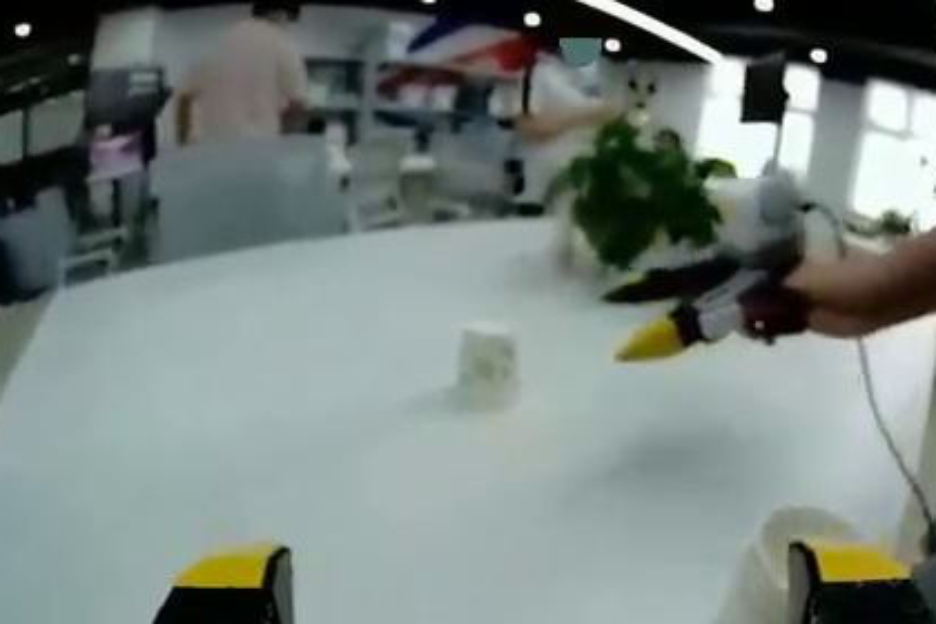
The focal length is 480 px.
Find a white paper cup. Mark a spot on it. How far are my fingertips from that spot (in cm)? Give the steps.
Where the fingertips would meet: pixel (519, 530), depth ~ 12.4 cm
White paper cup: pixel (489, 373), depth ~ 46.3 cm
Forward = object depth - fingertip depth = 46.3 - 12.4 = 33.9 cm
Right of the fingertips ~ -3.6 cm
Down from the fingertips ~ -2.6 cm
Straight-line distance = sqrt(forward**2 + right**2 + down**2) = sqrt(33.9**2 + (-3.6)**2 + (-2.6)**2) = 34.2 cm
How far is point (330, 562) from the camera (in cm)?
28.1
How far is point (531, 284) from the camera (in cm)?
84.9
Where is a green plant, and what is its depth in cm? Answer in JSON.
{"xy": [636, 192], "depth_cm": 71.0}
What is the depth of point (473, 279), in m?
0.846
